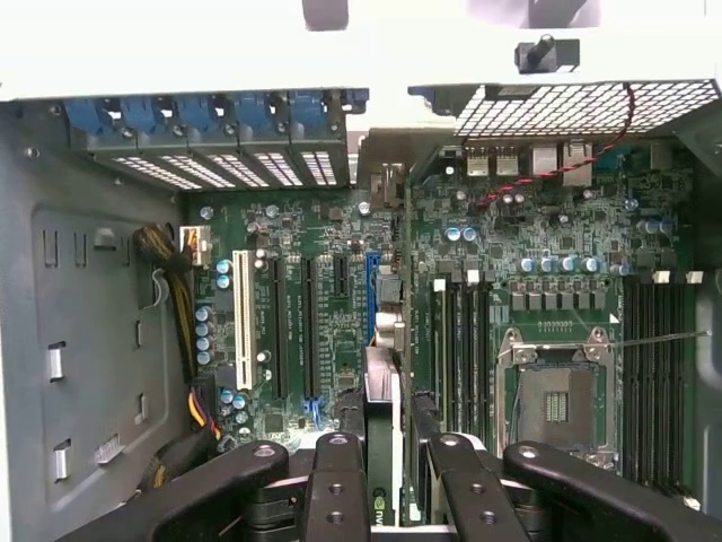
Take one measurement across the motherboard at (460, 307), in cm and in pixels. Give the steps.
Physical size: about 32.0 cm
Opposite edges: (195, 298), (692, 315)
Apparent size = sqrt((692 - 195)^2 + (315 - 298)^2) = 497 px
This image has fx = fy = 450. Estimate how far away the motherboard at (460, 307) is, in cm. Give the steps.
Distance from the camera = focal length * physical size / apparent size = 450 * 32.0 / 497 = 29.0 cm
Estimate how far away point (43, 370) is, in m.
0.16
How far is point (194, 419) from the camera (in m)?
0.25
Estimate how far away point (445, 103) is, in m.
0.17
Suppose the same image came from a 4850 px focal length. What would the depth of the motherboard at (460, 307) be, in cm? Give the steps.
Distance from the camera = focal length * physical size / apparent size = 4850 * 32.0 / 497 = 312.3 cm
